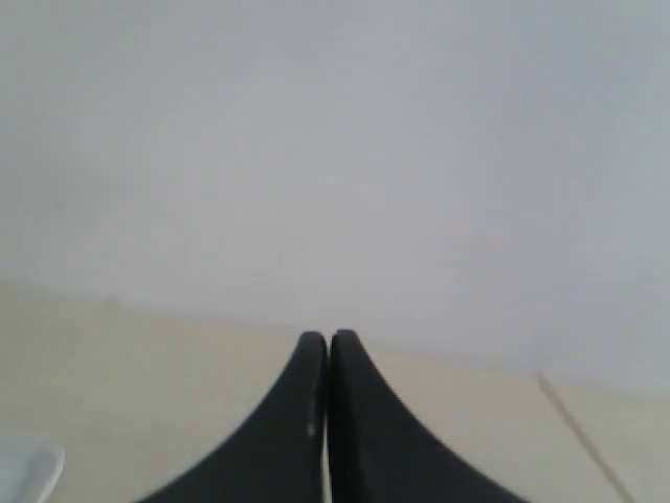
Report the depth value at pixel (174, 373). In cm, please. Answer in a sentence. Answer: Pixel (174, 373) appears at a camera distance of 50.8 cm.
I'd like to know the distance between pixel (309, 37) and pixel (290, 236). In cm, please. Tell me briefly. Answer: Straight-line distance, pixel (309, 37) to pixel (290, 236): 20.6 cm.
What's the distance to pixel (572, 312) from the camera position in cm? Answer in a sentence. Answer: The camera is separated from pixel (572, 312) by 60.1 cm.
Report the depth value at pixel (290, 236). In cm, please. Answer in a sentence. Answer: From the lens, pixel (290, 236) is about 56.9 cm away.
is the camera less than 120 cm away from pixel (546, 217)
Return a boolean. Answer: True
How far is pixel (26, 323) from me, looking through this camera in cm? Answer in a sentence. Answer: Pixel (26, 323) lies at roughly 55.2 cm from the camera.
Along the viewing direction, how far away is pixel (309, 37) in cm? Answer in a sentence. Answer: Seen from the camera, pixel (309, 37) lies at a depth of 50.0 cm.
